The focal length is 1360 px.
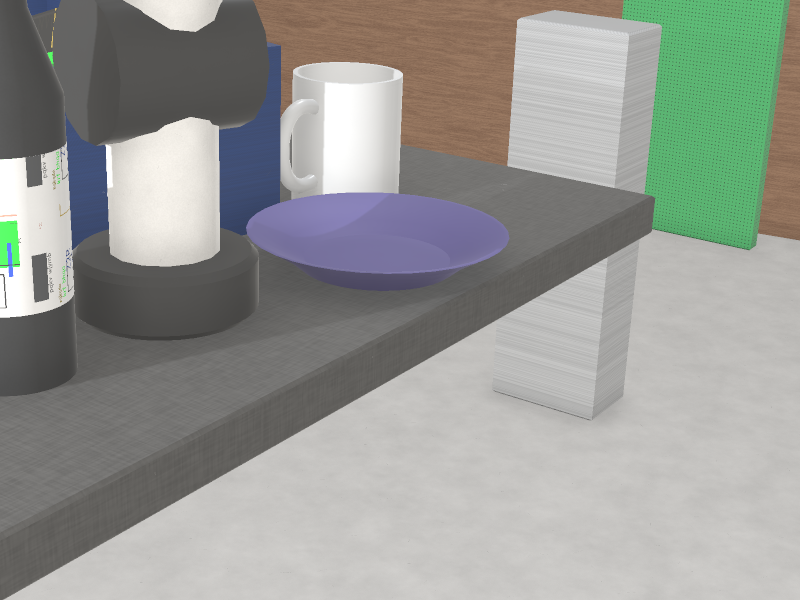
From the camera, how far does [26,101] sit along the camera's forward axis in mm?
599

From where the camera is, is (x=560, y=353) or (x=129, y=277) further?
(x=560, y=353)

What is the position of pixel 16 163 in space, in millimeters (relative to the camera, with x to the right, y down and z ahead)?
(-170, -61, 605)

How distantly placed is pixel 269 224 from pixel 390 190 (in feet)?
0.394

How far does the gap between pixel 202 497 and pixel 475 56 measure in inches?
72.29

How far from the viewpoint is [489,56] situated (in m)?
3.513

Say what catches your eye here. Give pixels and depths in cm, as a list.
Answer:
- plate [377, 238]: 87.1 cm

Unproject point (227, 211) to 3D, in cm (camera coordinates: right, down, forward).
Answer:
(-11.0, -5.6, 86.6)

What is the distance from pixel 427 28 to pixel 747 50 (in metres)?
0.873

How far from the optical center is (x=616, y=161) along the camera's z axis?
215.1cm

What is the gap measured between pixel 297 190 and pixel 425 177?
15.0cm

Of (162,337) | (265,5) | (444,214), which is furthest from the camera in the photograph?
(265,5)

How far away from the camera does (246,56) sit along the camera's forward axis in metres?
0.693

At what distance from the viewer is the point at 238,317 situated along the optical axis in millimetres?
727

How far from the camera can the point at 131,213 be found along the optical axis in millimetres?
708

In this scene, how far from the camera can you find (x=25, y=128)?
1.975 ft

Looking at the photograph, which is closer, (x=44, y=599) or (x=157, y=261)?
(x=157, y=261)

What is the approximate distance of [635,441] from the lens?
7.384 ft
